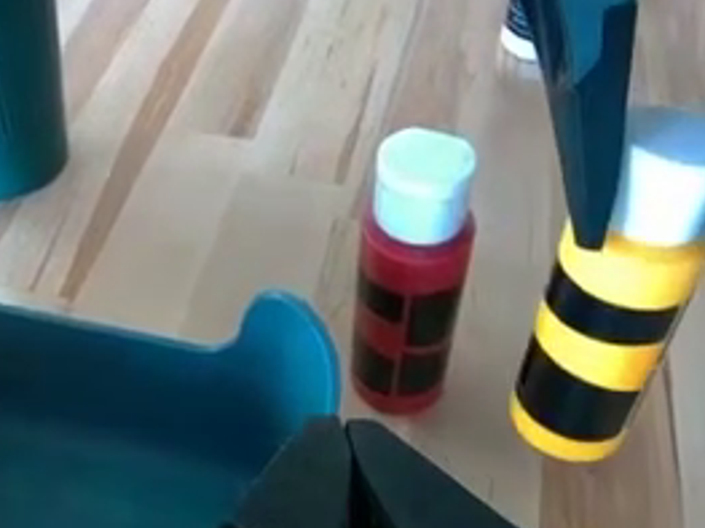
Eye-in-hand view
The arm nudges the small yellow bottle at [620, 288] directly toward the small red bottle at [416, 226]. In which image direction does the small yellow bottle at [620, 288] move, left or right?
left
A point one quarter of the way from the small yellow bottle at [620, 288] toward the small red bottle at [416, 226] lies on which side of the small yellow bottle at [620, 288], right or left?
left
